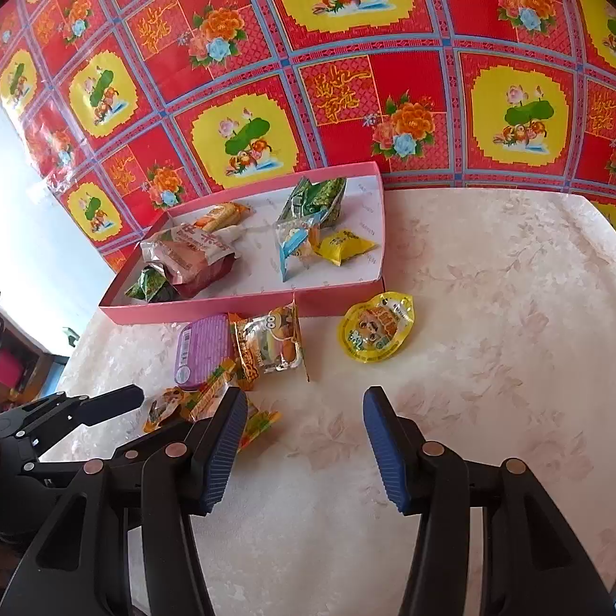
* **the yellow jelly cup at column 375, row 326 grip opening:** 5 cm
